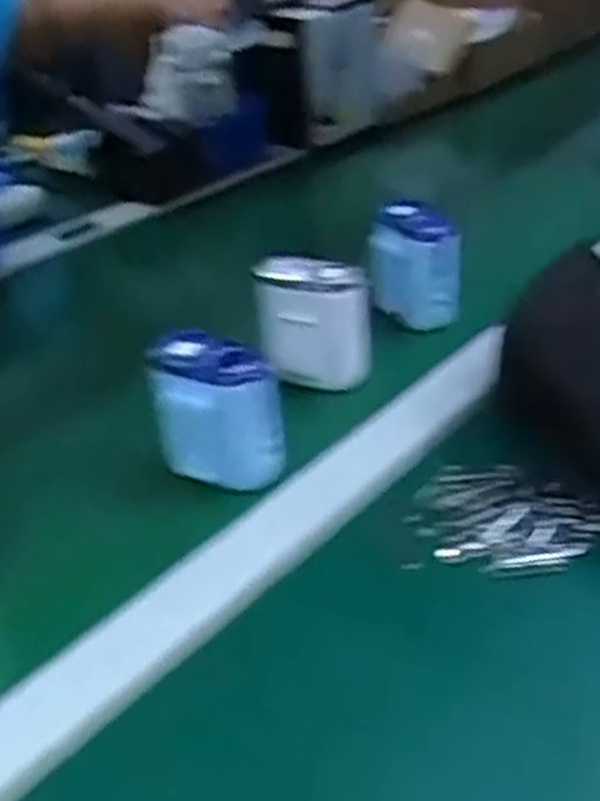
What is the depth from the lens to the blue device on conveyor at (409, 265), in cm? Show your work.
Edge pixels: (413, 200), (413, 331)
Actual size across the line of sight ~ 10.0 cm
Apparent size = 331 - 200 = 131 px
Focal length ~ 940 px
Depth = focal length * actual size / apparent size = 940 * 10.0 / 131 = 71.8 cm
